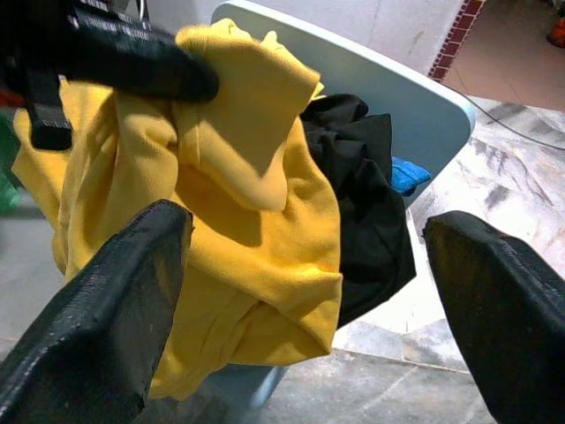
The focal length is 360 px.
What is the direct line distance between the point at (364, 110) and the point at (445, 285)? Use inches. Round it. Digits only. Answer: 13
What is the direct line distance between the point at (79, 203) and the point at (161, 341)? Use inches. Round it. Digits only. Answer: 6
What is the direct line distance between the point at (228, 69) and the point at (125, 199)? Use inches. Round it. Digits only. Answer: 4
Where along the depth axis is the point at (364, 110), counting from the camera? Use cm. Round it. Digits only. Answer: 39
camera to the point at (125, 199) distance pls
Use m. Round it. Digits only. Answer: 0.20
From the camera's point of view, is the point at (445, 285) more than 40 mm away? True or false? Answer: true
